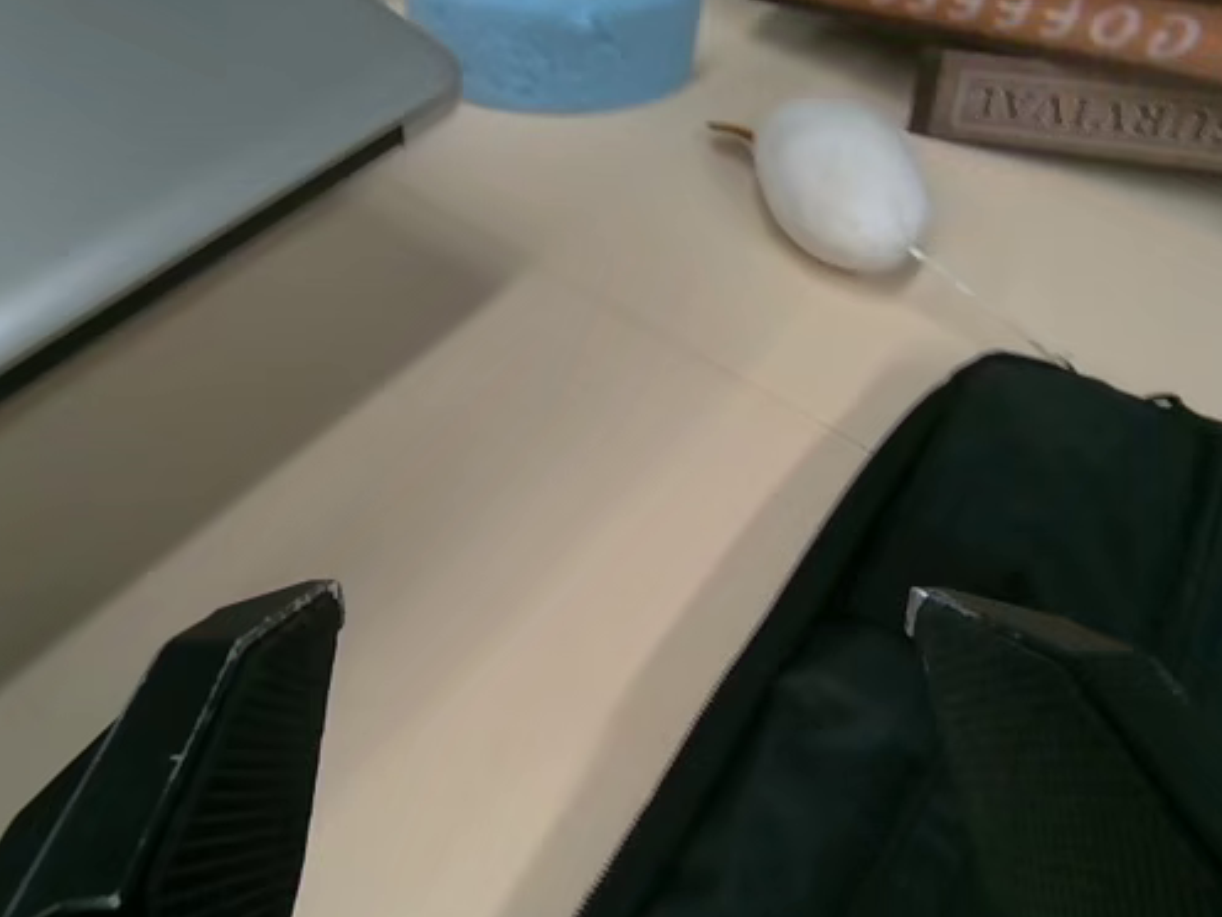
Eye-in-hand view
(1) Looking at a transparency of this image from the side where it reads correctly, is the mouse to the left or right?
Solution: right
(2) Which side edge, left or right, could the mouse reach only after the longer sideways trip?
Solution: left
